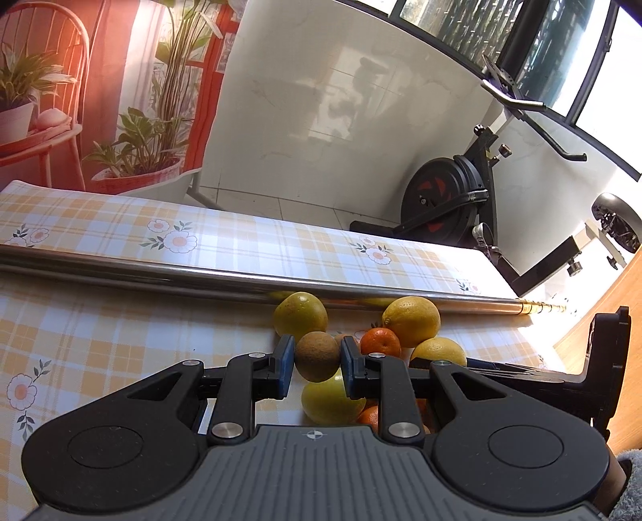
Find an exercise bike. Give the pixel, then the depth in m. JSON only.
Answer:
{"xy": [445, 200], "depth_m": 1.172}

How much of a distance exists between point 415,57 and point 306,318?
53.90 inches

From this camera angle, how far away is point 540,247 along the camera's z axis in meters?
0.993

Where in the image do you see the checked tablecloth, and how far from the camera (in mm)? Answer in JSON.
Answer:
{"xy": [100, 341], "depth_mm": 194}

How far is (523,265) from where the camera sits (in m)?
1.063

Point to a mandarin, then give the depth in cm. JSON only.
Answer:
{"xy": [380, 342], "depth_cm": 26.3}

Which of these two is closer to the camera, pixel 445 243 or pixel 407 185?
pixel 445 243

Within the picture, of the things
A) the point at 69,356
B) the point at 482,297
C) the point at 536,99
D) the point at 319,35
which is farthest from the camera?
the point at 536,99

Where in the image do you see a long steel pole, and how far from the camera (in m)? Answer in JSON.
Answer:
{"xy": [241, 279], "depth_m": 0.266}

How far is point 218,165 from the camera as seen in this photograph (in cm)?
125.1

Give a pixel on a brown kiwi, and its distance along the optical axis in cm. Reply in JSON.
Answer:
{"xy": [317, 355], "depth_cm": 13.8}

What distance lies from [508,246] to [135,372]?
4.574ft

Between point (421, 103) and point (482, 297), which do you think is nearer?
point (482, 297)

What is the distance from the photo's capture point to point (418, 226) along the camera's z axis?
129.6cm

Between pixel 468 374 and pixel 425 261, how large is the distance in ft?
1.358

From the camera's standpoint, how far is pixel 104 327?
20.4 cm

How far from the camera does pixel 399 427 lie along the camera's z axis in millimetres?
62

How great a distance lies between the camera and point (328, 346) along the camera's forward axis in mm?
140

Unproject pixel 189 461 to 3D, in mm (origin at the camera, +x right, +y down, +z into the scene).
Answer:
(-25, 38, 47)

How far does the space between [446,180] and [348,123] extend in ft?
1.679

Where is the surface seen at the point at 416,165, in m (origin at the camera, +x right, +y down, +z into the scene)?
(0.531, -0.564, 1.461)

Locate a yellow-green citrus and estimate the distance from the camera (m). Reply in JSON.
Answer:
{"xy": [327, 399], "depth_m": 0.200}

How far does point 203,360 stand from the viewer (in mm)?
223
